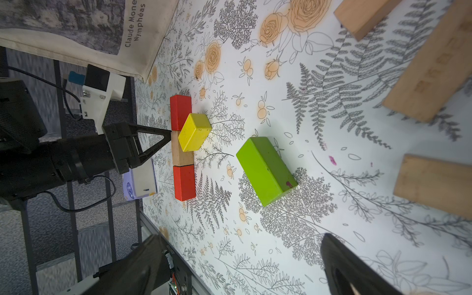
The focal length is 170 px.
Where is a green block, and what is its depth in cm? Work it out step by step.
Pixel: (272, 180)
Endpoints: (245, 142), (281, 196)
Span in the image = √((281 − 245)² + (196 − 142)²) = 65 px
True span ≈ 6.1 cm
Depth = focal length × true span / span in the image = 170 × 6.1 / 65 = 16.0 cm
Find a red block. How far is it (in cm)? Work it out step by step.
Pixel: (181, 102)
Endpoints: (170, 113), (191, 112)
Span in the image = √((191 − 170)² + (113 − 112)²) = 21 px
True span ≈ 3.6 cm
Depth = focal length × true span / span in the image = 170 × 3.6 / 21 = 29.1 cm
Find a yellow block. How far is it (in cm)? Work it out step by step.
Pixel: (197, 127)
Endpoints: (185, 151), (204, 114)
Span in the image = √((204 − 185)² + (151 − 114)²) = 42 px
True span ≈ 6.7 cm
Depth = focal length × true span / span in the image = 170 × 6.7 / 42 = 27.1 cm
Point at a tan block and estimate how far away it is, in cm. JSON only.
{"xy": [182, 158], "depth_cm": 30.3}
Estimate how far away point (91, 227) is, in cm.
54.1
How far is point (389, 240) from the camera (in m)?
0.12
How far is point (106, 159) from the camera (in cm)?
24.5
